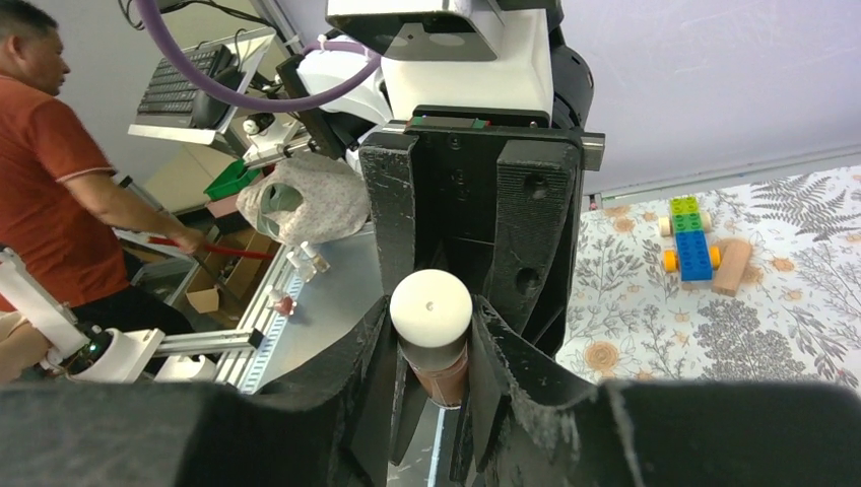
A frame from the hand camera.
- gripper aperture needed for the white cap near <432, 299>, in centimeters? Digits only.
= 2.3
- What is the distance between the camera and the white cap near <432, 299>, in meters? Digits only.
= 0.126
